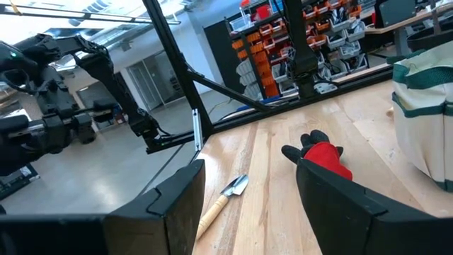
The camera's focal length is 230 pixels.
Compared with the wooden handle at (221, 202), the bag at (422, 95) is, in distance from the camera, closer.
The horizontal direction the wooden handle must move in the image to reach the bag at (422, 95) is right.
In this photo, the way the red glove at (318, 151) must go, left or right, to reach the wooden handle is left.
